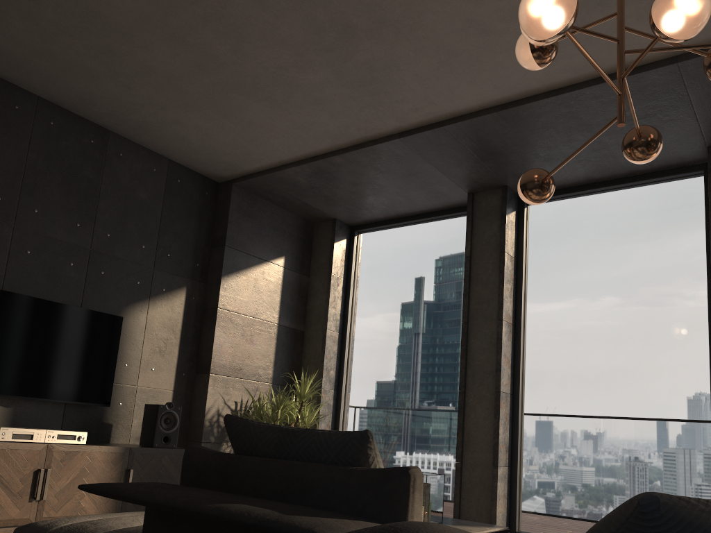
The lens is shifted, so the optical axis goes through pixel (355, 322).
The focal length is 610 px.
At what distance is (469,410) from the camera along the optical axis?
17.1ft

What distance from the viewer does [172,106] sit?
4564 millimetres

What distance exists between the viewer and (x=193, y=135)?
5.00m

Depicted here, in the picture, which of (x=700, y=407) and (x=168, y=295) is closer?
(x=700, y=407)

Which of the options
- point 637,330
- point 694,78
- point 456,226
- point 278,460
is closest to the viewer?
point 278,460

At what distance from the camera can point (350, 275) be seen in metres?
6.57

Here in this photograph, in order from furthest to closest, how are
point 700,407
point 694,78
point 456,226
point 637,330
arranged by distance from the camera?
point 456,226, point 637,330, point 700,407, point 694,78

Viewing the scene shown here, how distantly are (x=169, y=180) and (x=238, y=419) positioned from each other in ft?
13.9

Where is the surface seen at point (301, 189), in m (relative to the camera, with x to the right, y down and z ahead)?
(-0.51, -1.26, 5.81)

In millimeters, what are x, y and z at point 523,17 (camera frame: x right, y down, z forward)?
(553, -1003, 2015)

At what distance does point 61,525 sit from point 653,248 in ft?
14.7

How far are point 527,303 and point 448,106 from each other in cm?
192

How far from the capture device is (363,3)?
10.9ft

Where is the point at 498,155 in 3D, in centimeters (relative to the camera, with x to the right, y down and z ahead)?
(113, -132, 482)

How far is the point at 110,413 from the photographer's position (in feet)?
16.0

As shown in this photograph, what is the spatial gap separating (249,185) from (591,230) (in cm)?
310

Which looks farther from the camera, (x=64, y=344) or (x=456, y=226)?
(x=456, y=226)

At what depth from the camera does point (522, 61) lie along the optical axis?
2.81 meters

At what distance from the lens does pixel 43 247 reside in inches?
178

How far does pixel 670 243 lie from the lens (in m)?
4.75

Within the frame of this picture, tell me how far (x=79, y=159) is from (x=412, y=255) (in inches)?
123

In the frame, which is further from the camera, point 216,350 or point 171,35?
point 216,350

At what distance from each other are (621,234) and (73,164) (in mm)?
4386
